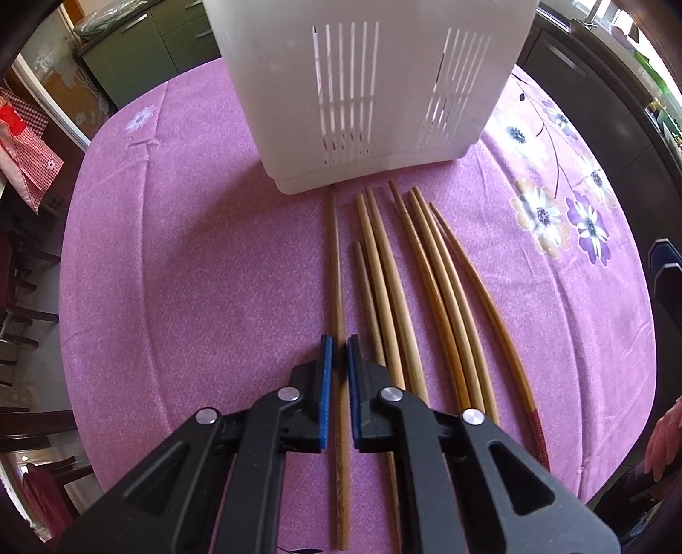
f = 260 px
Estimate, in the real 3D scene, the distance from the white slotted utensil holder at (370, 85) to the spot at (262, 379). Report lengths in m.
0.144 m.
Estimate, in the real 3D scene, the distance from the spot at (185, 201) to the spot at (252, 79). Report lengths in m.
0.116 m.
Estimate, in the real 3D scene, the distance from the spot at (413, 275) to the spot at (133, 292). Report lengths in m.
0.177 m.
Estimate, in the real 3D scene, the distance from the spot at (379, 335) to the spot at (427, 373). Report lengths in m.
0.034 m.
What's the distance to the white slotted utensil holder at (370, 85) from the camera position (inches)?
3.1 in.
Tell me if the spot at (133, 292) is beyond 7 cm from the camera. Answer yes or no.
Yes.
